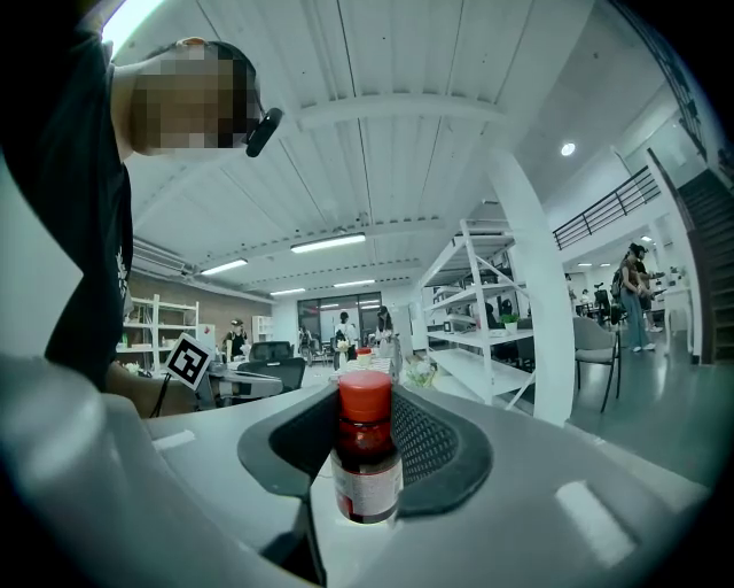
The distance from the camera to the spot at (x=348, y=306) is 509.5 cm.
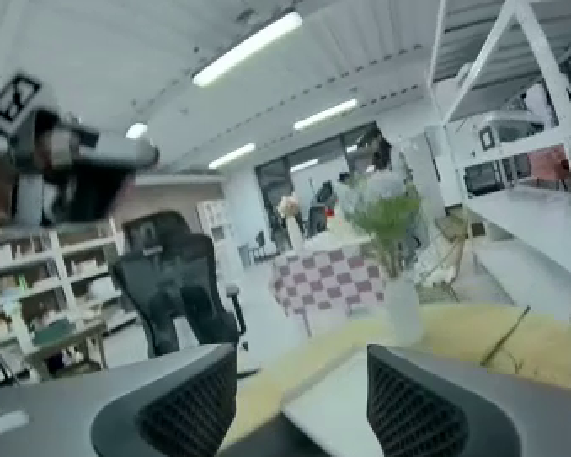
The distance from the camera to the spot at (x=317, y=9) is 182.8 cm.
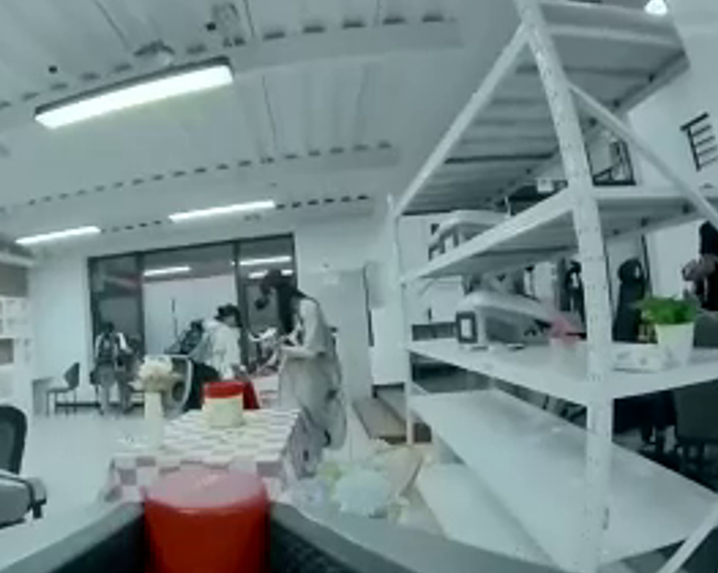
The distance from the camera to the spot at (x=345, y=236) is 539.3 cm.
